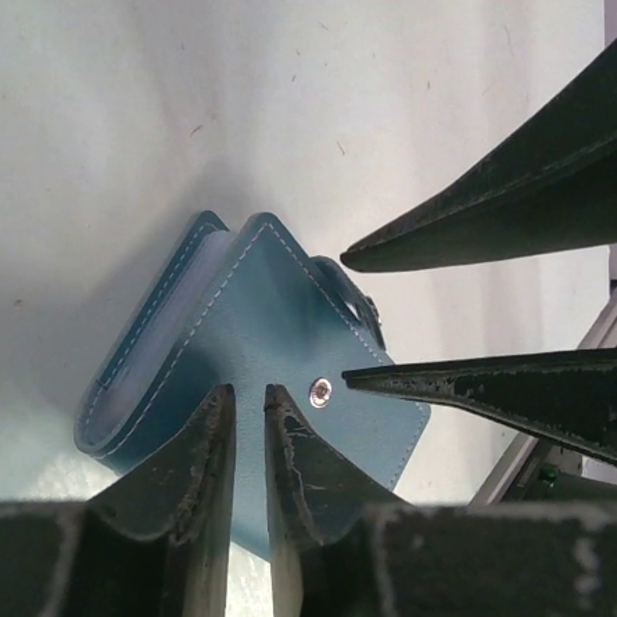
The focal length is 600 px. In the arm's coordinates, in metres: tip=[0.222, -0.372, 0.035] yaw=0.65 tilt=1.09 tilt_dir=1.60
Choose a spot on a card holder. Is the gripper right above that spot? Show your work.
Card holder: at (257, 318)
Going straight down, the gripper lands at: (247, 397)
Gap right in the picture: about 0.007 m
Gap up in the picture: about 0.020 m
Picture right, in the arm's axes = (cos(yaw), sin(yaw)) = (cos(0.65), sin(0.65)) = (0.796, 0.605)
Picture up, in the arm's axes = (-sin(yaw), cos(yaw)) = (-0.605, 0.796)
Move = gap right * picture right + gap up * picture up = 0.007 * (0.796, 0.605) + 0.020 * (-0.605, 0.796) = (-0.007, 0.020) m
Target = tip + move = (0.222, -0.372) + (-0.007, 0.020) = (0.215, -0.352) m
Length of the move = sqrt((-0.007)^2 + 0.020^2) = 0.021 m
Lined up (within 0.02 m)? 0.021 >= 0.02, so no
